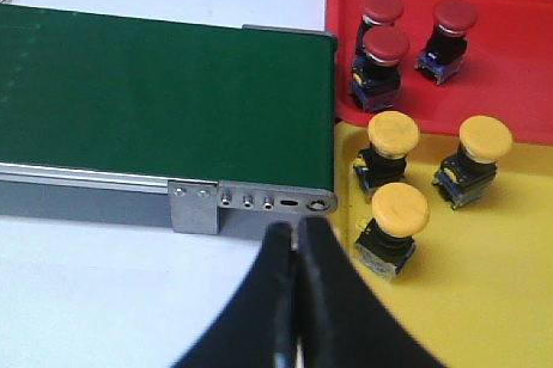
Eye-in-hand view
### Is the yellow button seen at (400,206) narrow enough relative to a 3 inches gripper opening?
yes

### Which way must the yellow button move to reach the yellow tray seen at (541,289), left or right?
right

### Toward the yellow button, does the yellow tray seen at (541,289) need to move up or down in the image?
up

